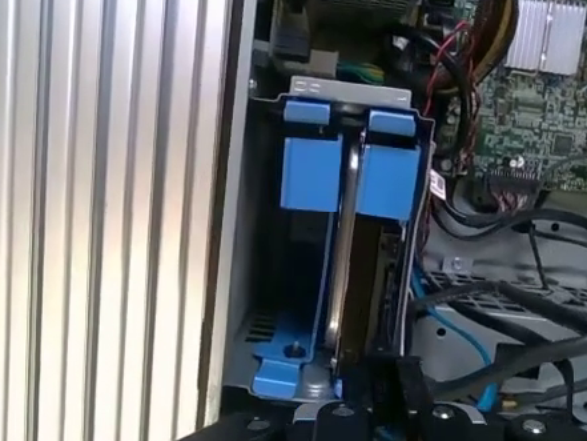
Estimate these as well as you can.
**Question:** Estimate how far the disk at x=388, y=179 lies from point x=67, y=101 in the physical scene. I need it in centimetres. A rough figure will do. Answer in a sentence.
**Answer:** I'd say 25 cm.

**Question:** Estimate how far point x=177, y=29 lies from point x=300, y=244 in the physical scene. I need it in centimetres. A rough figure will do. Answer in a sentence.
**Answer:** I'd say 16 cm.

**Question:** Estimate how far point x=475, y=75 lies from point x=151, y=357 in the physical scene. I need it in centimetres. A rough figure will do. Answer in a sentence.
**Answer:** I'd say 28 cm.

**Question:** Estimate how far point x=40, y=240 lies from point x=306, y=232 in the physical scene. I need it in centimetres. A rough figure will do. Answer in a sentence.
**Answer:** I'd say 18 cm.

